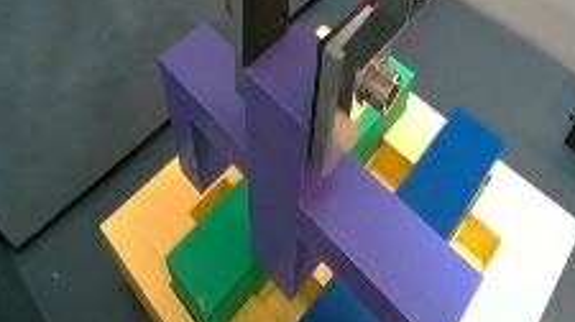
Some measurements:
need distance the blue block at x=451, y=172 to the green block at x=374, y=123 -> Around 2.1 in
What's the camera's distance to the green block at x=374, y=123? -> Around 10.8 in
